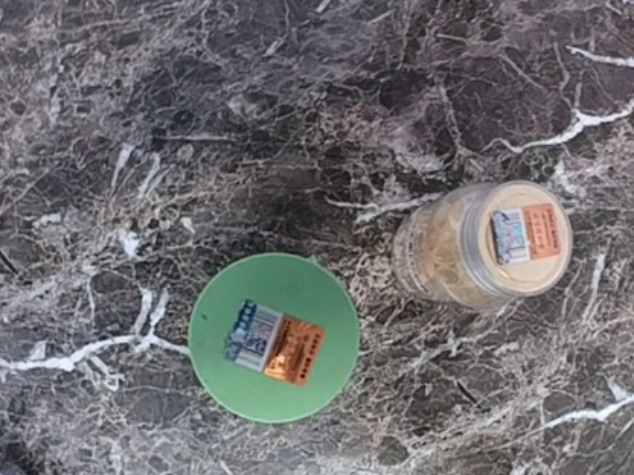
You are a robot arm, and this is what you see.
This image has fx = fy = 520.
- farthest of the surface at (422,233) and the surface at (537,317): surface at (537,317)
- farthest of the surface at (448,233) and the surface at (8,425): surface at (8,425)
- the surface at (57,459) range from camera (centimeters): 23.2
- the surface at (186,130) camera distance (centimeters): 25.5
